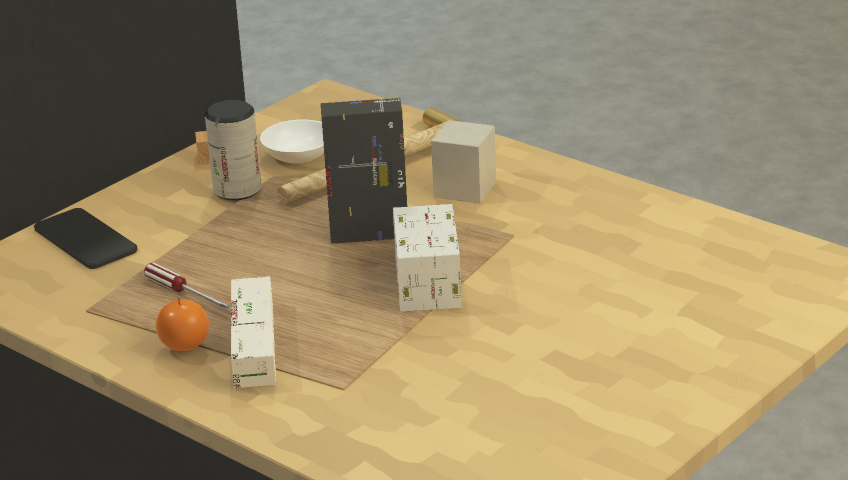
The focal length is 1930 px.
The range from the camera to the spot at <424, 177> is 264 centimetres.
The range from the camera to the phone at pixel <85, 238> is 251 centimetres.
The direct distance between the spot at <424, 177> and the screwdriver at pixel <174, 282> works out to 43 centimetres.
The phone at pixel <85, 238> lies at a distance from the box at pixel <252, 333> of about 39 centimetres.
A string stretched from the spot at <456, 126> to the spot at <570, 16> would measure 284 centimetres.
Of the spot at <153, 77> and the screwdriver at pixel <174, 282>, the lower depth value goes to the screwdriver at pixel <174, 282>.
